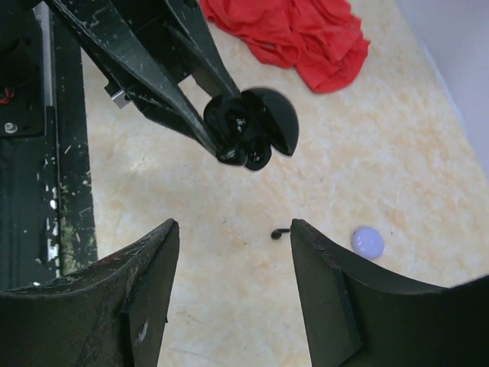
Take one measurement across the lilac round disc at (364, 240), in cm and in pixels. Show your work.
True size ≈ 5.0 cm
Edge pixels: (352, 234), (383, 250)
Apparent size = √((383 - 352)² + (250 - 234)²) = 35 px
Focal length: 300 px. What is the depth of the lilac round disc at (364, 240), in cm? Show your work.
Depth = focal length · true size / apparent size = 300 · 5.0 / 35 = 42.9 cm
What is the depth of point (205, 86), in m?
0.20
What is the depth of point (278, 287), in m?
0.41
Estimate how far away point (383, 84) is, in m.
0.61
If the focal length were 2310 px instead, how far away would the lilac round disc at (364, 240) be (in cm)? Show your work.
Depth = focal length · true size / apparent size = 2310 · 5.0 / 35 = 330.0 cm
